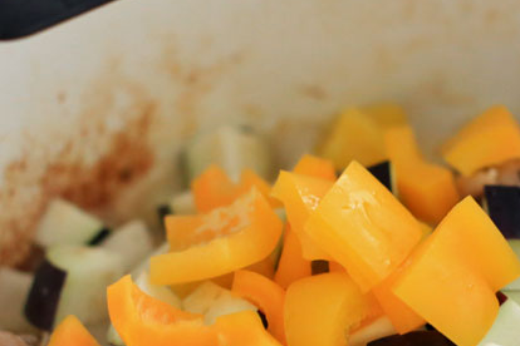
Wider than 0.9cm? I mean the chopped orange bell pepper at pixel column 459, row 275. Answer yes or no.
Yes.
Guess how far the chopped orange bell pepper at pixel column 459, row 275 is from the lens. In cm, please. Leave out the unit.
35.4
